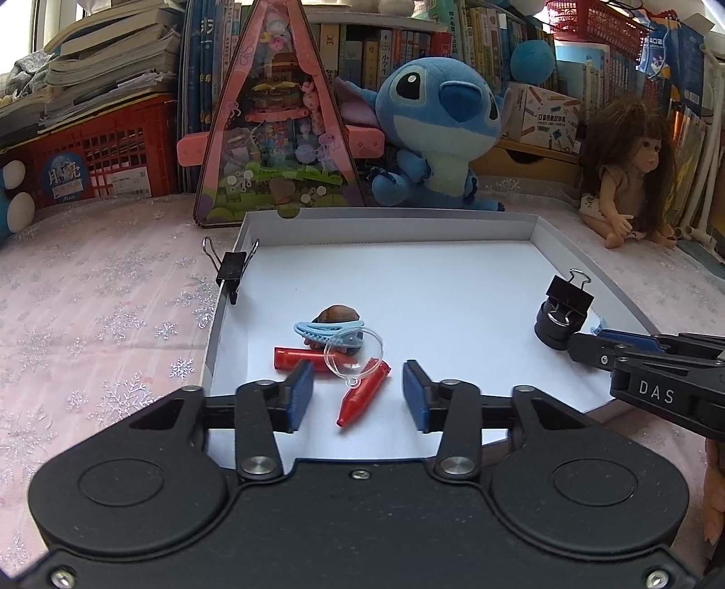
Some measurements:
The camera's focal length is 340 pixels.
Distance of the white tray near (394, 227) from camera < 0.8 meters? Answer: yes
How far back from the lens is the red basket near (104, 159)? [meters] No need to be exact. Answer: around 0.33 meters
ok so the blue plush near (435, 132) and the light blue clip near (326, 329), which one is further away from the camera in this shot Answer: the blue plush
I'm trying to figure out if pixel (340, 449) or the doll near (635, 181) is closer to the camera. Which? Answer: pixel (340, 449)
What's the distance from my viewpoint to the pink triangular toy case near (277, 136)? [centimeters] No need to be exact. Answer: around 31 centimeters
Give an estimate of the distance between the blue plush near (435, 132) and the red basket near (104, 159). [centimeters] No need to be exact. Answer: around 42 centimeters
